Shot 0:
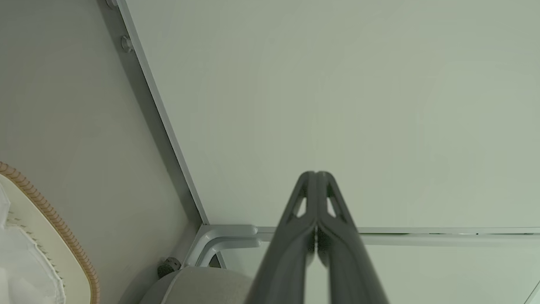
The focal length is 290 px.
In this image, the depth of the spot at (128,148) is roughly 744mm.
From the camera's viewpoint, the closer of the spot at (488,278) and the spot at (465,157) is the spot at (465,157).
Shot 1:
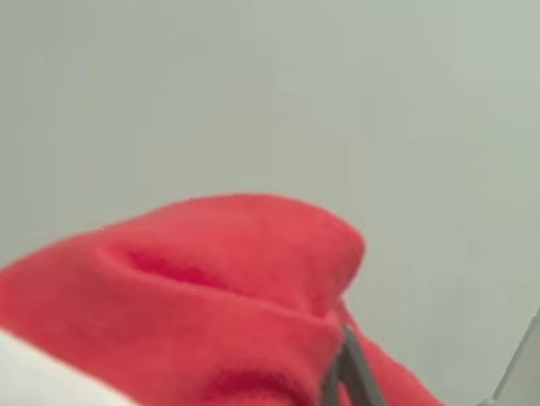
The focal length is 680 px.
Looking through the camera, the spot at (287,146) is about 755mm away.
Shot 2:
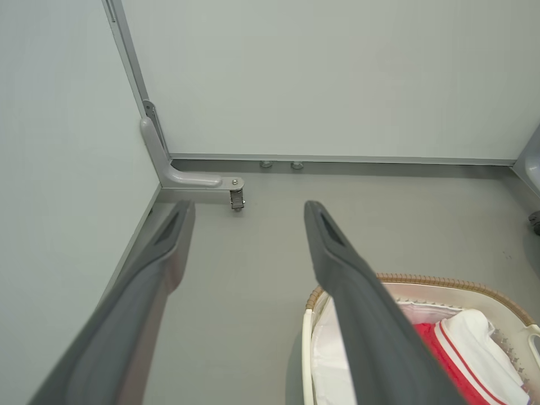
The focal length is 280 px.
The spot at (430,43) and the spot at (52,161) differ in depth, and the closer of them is the spot at (52,161).
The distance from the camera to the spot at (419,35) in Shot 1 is 788mm.
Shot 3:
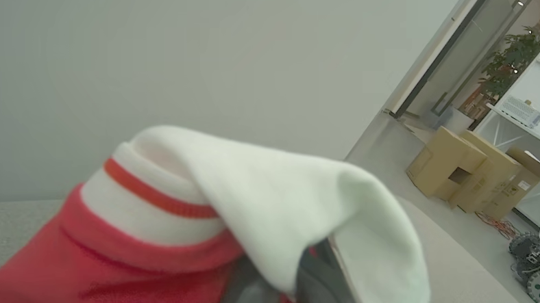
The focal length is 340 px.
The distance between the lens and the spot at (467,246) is 2001mm.
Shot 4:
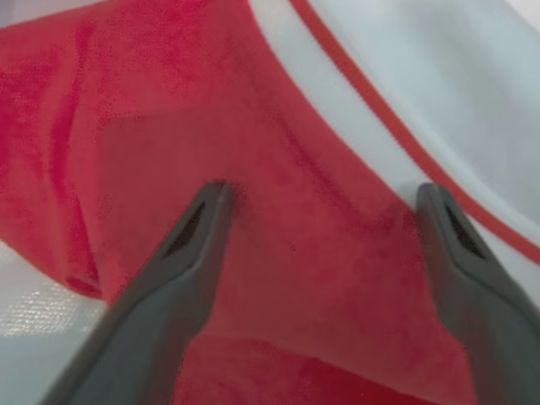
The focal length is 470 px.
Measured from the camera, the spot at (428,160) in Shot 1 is 876mm away.
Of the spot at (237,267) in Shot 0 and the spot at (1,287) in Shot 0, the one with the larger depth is the spot at (237,267) in Shot 0.
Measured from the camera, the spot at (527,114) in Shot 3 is 2941mm away.
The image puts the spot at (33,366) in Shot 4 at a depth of 164mm.
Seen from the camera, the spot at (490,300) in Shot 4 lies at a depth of 76mm.
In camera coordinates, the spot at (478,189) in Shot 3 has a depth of 2389mm.
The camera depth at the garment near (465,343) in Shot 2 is 372mm.
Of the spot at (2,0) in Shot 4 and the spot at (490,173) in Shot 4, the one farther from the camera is the spot at (2,0) in Shot 4.
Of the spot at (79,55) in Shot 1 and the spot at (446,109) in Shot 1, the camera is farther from the spot at (446,109) in Shot 1.
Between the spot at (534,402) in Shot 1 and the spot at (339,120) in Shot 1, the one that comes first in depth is the spot at (339,120) in Shot 1.
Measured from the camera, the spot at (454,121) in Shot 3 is 4211mm away.
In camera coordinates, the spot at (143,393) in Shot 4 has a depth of 69mm.
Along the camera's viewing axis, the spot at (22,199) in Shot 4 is 130mm out.
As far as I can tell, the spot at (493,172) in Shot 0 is 669mm from the camera.
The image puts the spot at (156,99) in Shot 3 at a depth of 649mm.
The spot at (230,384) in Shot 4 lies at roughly 134mm from the camera.
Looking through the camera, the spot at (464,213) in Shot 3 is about 2463mm away.
